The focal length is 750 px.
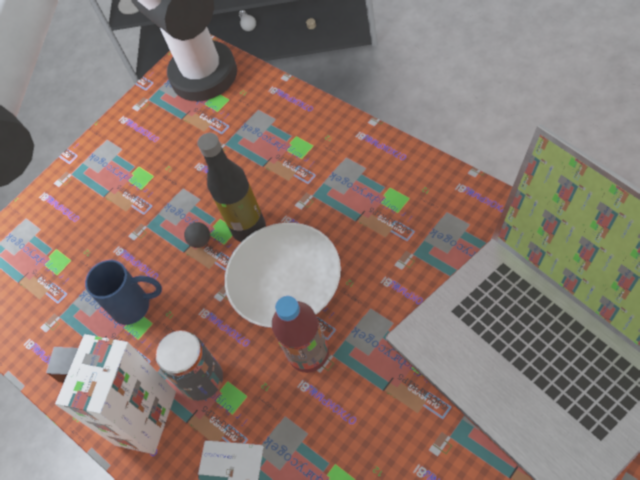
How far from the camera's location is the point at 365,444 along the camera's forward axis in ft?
3.373

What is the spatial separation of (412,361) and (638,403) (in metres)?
0.300

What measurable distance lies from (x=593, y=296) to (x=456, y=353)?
0.668 ft

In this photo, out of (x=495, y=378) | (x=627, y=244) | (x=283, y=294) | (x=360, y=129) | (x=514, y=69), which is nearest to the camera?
(x=627, y=244)

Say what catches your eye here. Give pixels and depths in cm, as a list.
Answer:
- bowl [281, 270]: 118.4 cm
- ball [197, 235]: 120.2 cm

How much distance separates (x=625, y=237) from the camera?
96.1 cm

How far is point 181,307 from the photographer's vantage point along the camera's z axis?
118.5cm

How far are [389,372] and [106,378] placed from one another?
15.39 inches

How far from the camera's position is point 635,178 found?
6.769 ft

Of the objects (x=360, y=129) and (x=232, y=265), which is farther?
(x=360, y=129)

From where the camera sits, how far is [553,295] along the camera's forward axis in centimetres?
108.0

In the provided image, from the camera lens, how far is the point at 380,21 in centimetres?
252.5

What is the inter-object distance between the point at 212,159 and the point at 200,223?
7.28 inches

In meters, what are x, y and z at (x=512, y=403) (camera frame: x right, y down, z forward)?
(0.259, 0.220, 1.011)

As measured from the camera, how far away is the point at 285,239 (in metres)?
1.195

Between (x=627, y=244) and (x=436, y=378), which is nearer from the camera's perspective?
(x=627, y=244)

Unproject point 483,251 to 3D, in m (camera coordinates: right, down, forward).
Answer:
(0.246, 0.017, 1.134)

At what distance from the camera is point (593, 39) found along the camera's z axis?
2.335 meters
